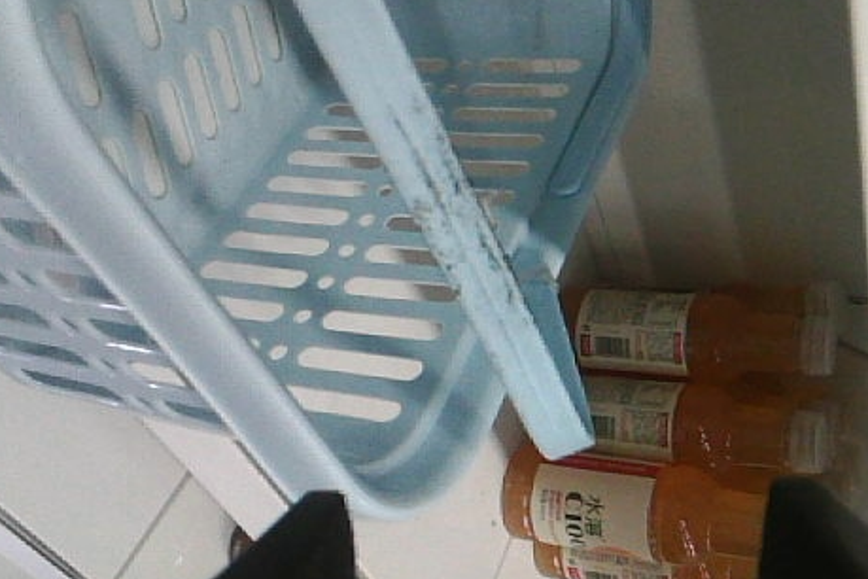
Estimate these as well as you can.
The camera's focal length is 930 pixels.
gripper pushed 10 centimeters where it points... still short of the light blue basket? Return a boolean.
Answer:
True
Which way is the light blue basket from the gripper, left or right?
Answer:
Left.
